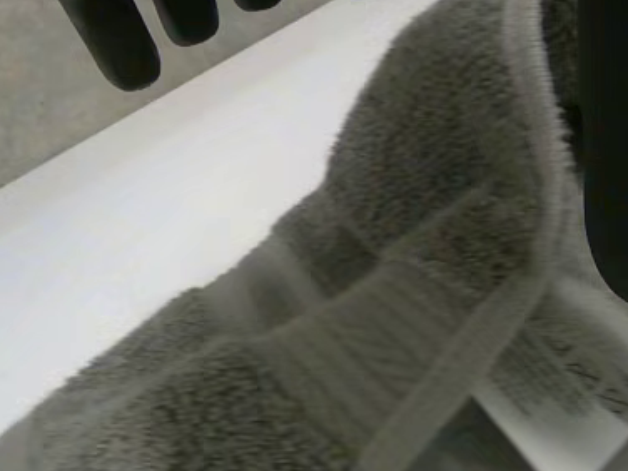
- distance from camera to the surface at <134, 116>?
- It's roughly 0.657 m from the lens.
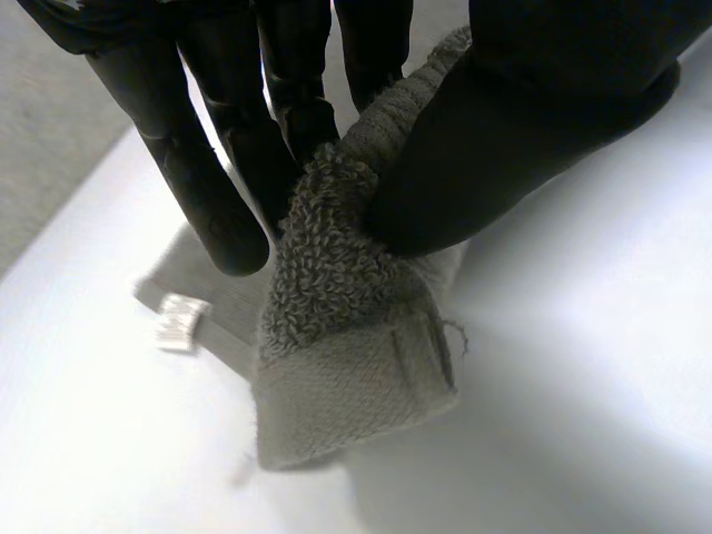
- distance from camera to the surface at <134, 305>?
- It's roughly 0.405 m from the lens.
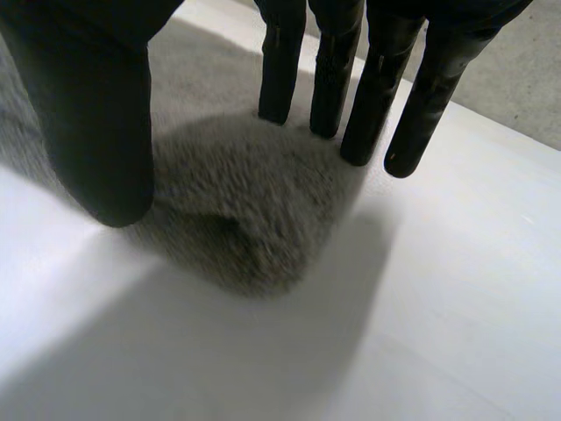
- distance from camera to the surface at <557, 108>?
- It's roughly 0.504 m from the lens.
